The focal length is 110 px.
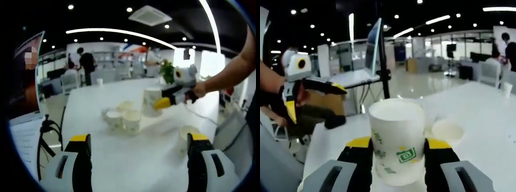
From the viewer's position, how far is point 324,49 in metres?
5.154

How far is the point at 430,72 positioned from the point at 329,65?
5808mm

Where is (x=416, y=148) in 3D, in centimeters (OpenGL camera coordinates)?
(2.5, -4.9, -8.7)

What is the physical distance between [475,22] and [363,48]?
6.013 metres

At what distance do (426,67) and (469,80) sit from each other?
2.340 metres

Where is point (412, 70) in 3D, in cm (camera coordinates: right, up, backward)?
(124.1, 126.3, -514.5)

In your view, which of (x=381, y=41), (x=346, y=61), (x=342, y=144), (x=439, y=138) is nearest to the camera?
(x=439, y=138)

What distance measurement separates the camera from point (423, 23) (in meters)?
3.964

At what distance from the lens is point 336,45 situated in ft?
17.457

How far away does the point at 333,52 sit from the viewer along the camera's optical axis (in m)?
5.447

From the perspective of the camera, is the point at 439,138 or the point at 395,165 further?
the point at 439,138

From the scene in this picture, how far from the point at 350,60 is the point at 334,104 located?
16.222 feet

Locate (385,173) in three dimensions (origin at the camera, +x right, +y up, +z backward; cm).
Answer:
(-0.5, -8.6, -9.6)

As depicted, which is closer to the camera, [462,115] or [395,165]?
[395,165]

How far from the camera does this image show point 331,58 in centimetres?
554.7

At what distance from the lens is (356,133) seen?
34.5 centimetres

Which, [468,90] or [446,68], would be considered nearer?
[468,90]

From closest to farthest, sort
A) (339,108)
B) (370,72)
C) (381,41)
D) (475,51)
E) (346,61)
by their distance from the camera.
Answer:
(370,72), (381,41), (339,108), (475,51), (346,61)

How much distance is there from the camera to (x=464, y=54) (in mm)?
4177

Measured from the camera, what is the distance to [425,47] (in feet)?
16.597

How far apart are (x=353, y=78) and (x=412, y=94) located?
8.288ft

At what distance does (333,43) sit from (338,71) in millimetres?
1795

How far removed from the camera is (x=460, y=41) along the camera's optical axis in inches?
160.68
